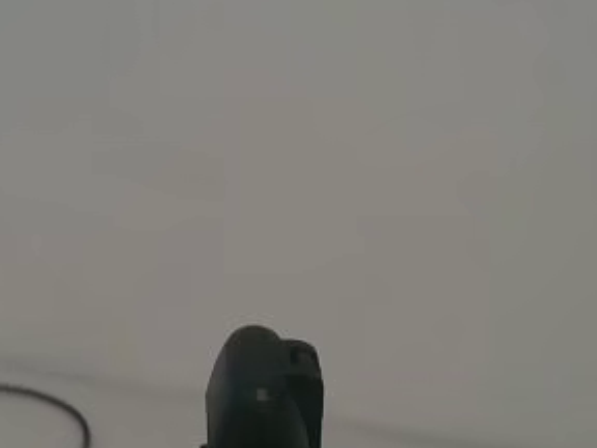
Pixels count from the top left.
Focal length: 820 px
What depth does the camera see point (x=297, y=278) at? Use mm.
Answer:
604 mm
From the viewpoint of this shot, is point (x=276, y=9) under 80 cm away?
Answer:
Yes
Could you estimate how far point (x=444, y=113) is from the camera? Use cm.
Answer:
54.3 cm
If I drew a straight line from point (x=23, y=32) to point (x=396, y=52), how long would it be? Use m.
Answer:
0.265 m
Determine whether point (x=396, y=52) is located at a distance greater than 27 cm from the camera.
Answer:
Yes
